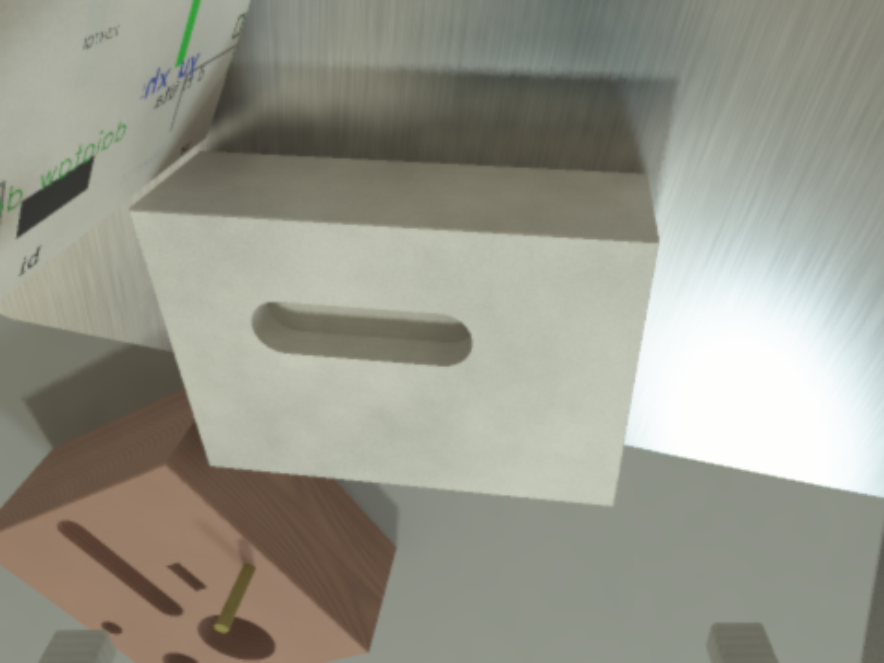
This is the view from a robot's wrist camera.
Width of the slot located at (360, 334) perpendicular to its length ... 0.020m
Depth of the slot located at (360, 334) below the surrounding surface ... 0.013m
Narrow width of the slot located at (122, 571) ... 0.013m
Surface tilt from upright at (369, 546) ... 0 degrees
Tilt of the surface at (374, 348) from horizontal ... 90 degrees
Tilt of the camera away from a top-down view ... 37 degrees
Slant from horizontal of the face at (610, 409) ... 0 degrees
